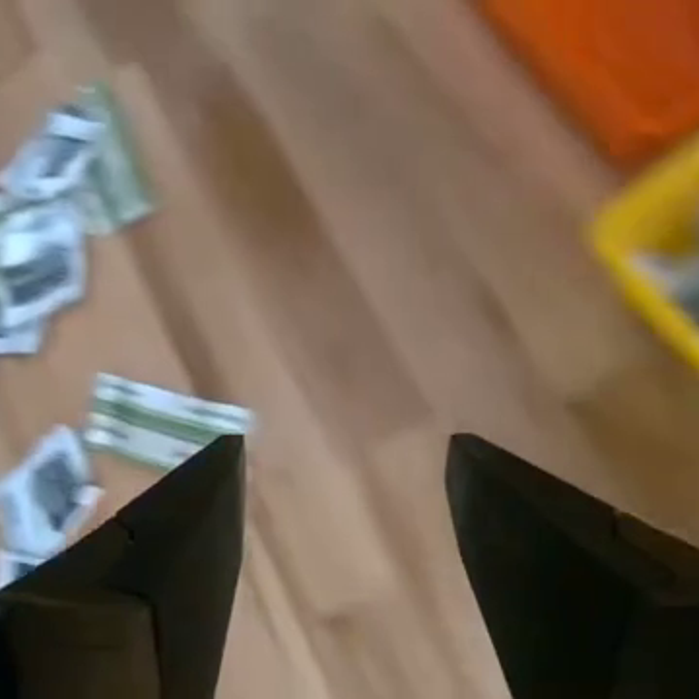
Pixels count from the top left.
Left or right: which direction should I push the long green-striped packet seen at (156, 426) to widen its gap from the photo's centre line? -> left
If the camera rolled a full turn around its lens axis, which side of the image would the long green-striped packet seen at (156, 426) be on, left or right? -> left
